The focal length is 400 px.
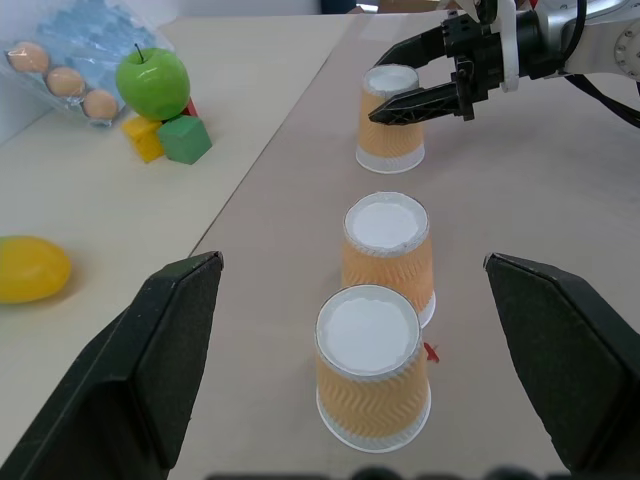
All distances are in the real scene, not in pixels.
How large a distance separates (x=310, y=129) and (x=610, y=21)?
0.975ft

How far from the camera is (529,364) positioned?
8.3cm

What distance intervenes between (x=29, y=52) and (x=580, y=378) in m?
0.680

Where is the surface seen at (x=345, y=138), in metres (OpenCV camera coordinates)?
(0.031, -0.118, 0.456)

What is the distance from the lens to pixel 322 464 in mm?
231

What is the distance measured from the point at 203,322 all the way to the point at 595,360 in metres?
0.074

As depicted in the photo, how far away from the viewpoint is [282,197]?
401 millimetres

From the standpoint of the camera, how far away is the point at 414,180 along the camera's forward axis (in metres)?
0.388

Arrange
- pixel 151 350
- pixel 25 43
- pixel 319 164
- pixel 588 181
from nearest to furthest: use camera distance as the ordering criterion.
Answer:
pixel 151 350 → pixel 588 181 → pixel 319 164 → pixel 25 43

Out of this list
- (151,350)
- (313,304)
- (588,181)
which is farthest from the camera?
(588,181)

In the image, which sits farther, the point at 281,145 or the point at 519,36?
the point at 281,145

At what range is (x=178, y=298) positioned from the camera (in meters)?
0.073

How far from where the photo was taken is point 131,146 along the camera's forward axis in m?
0.516

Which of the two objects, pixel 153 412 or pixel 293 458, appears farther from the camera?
pixel 293 458

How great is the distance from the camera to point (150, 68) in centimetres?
43.6

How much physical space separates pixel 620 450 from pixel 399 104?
323 millimetres

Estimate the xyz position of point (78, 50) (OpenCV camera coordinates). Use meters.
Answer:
(-0.352, -0.281, 0.577)

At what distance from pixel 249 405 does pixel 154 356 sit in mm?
218

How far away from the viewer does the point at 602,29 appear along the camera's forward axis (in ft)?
0.947

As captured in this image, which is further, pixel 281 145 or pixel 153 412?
pixel 281 145

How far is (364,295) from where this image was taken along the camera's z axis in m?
0.211

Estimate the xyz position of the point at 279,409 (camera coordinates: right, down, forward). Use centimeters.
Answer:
(-2.5, 10.9, 25.6)
